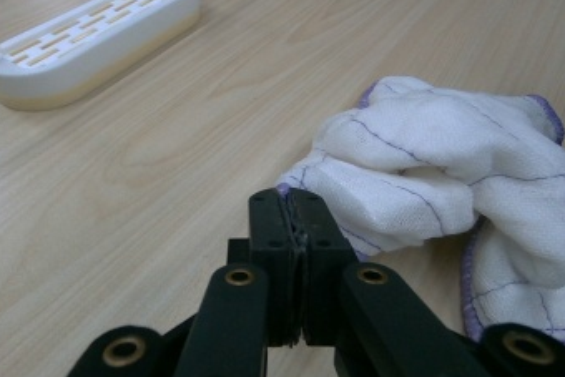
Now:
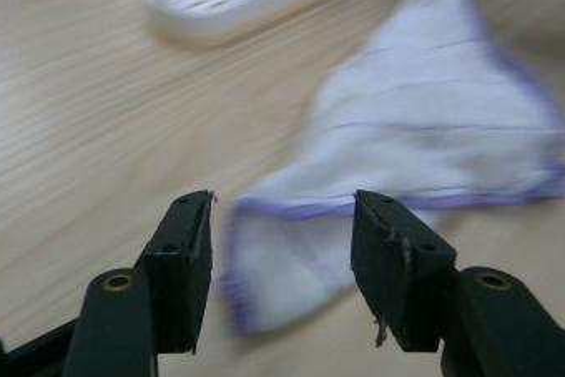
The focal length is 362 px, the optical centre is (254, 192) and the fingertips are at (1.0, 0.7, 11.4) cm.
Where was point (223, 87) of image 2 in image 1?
[80, 151]
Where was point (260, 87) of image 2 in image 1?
[125, 141]
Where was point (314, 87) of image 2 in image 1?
[194, 127]
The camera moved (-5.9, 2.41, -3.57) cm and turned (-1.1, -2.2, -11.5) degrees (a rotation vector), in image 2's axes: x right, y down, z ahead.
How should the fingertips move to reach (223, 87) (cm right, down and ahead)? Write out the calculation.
In image 1: (80, 151)
Lens distortion: small
Corrected for the turn = (80, 151) rotated by (1.1, 2.2, 11.5) degrees = (108, 113)
Disparity in x = 108 - 223 = -115 px
Pixels from centre = 108 - 254 = -146 px
Depth = (focal length · move right - pixels from centre · move ahead) / disparity = (362 · (-5.9) - (-146) · (-3.57)) / (-115) = (-2135.8 - 521.22) / (-115) = -2657.02 / (-115) = 23.1 cm
Right of the camera = (x - centre x) · depth / focal length = (223 - 254) · 23.1 / 362 = -2.0 cm
Down from the camera = (y - centre y) · depth / focal length = (87 - 192) · 23.1 / 362 = -6.7 cm
Offset = (right, down, depth) - fingertips = (-2.0, -6.7, 23.1) - (1.0, 0.7, 11.4) = (-3.0, -7.4, 11.7) cm
Between the fingers? no
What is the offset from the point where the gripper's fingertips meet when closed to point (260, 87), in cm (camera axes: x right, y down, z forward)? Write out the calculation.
In image 1: (125, 141)
Lens distortion: small
Corrected for the turn = (125, 141) rotated by (1.1, 2.2, 11.5) degrees = (153, 111)
Disparity in x = 153 - 260 = -107 px
Pixels from centre = 153 - 254 = -101 px
Depth = (focal length · move right - pixels from centre · move ahead) / disparity = (362 · (-5.9) - (-101) · (-3.57)) / (-107) = (-2135.8 - 360.57) / (-107) = -2496.37 / (-107) = 23.3 cm
Right of the camera = (x - centre x) · depth / focal length = (260 - 254) · 23.3 / 362 = 0.4 cm
Down from the camera = (y - centre y) · depth / focal length = (87 - 192) · 23.3 / 362 = -6.8 cm
Offset = (right, down, depth) - fingertips = (0.4, -6.8, 23.3) - (1.0, 0.7, 11.4) = (-0.6, -7.5, 11.9) cm
Between the fingers? no
